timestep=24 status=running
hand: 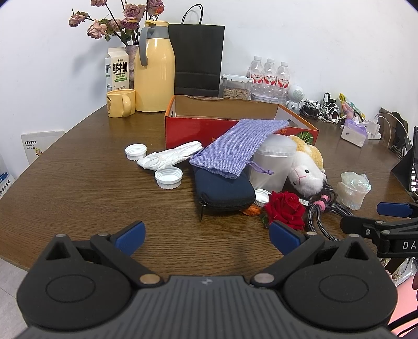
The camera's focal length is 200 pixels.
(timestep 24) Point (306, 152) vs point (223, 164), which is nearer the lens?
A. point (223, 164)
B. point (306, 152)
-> A
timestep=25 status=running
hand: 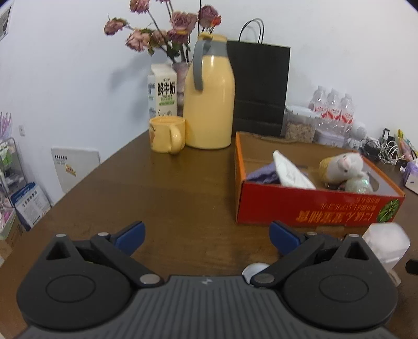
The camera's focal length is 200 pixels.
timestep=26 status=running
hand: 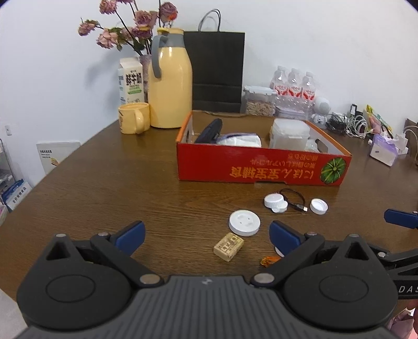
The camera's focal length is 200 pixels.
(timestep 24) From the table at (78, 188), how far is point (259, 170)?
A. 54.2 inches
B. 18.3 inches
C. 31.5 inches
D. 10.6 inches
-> D
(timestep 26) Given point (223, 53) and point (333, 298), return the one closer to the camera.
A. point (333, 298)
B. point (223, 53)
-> A
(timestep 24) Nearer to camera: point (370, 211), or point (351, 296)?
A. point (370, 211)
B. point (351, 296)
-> B
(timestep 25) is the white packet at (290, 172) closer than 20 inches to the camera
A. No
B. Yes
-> B
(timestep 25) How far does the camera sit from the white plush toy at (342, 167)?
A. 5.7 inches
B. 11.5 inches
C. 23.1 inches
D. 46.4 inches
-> B
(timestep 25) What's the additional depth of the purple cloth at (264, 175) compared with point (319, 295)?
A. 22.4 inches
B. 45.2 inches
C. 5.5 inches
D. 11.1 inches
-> D
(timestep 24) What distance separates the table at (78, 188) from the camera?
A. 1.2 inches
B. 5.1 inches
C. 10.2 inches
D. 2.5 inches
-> C
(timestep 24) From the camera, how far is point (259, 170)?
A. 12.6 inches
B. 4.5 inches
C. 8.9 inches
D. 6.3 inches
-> C
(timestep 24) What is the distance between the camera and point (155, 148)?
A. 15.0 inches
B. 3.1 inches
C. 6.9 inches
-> A
